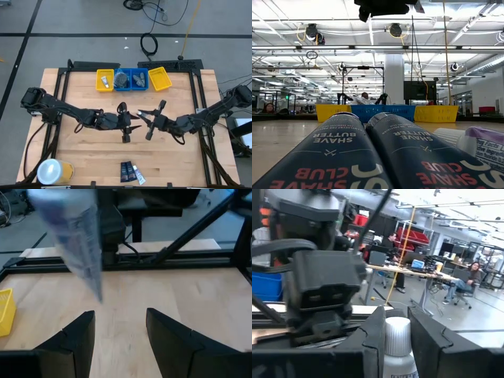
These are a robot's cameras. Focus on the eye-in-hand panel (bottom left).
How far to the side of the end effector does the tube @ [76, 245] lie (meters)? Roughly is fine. left by 0.02 meters
